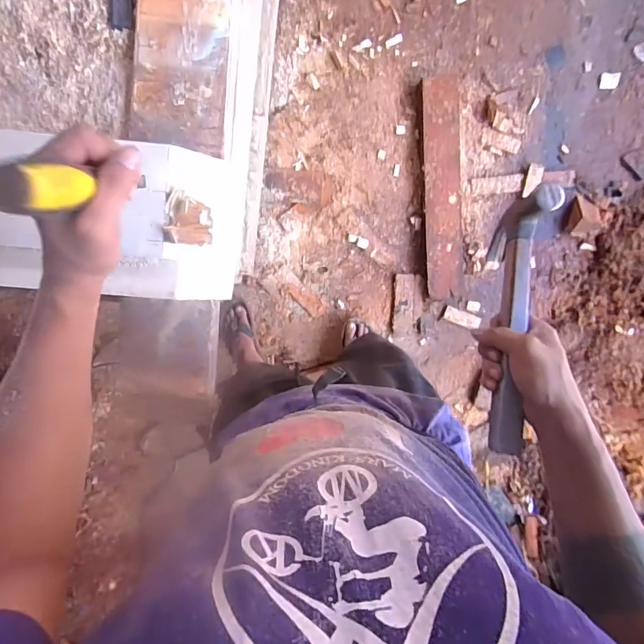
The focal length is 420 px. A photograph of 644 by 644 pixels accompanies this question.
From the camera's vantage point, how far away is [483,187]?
1.352 m

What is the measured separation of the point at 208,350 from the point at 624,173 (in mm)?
1524

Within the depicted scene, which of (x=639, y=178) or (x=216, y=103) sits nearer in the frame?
(x=216, y=103)

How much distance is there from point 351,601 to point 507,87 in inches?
60.74

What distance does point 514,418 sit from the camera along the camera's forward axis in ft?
1.458

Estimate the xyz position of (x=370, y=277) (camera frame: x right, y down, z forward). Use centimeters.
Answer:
(15.3, -14.6, 135.2)

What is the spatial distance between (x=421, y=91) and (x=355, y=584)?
54.64 inches

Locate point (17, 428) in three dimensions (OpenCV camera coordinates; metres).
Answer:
(-0.214, 0.074, 0.283)

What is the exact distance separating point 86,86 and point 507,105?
4.237 feet

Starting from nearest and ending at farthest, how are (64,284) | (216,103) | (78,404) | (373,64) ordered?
(64,284) → (78,404) → (216,103) → (373,64)

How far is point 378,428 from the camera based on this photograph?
399 mm

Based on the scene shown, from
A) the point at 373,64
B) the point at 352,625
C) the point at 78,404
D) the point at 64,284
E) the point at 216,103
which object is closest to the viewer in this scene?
the point at 352,625

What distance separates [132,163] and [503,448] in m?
0.428

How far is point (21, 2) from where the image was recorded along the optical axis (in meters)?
0.491

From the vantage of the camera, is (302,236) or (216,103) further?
(302,236)

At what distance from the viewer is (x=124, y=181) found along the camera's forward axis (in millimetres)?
266

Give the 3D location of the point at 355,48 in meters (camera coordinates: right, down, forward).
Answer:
(0.103, -0.869, 1.282)

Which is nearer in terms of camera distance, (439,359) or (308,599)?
(308,599)

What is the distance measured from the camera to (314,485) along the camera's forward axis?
0.311 m

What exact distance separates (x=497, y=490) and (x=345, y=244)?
917mm

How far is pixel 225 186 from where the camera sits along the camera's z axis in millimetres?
519

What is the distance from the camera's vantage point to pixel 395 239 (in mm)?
1347

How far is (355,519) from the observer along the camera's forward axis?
0.919 ft
